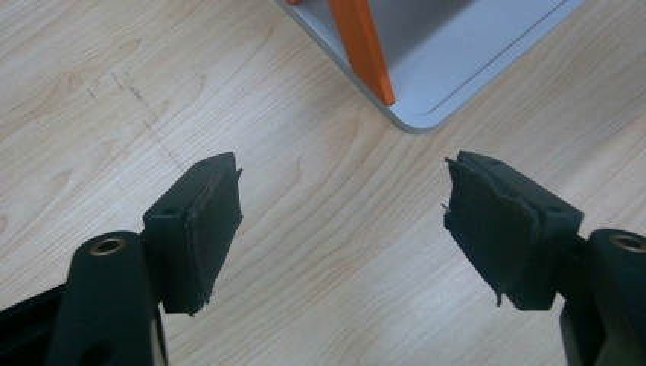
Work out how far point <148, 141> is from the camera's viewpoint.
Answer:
That's 9.3 inches.
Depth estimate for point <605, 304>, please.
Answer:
Depth: 2.2 inches.
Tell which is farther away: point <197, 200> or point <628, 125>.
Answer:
point <628, 125>
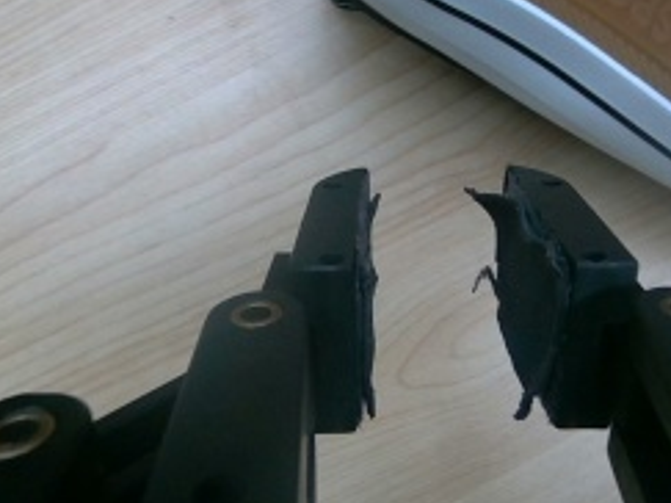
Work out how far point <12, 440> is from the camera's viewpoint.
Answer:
That's 2.6 inches.
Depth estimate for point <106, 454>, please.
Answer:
Depth: 2.8 inches.
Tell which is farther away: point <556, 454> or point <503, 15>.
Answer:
point <556, 454>
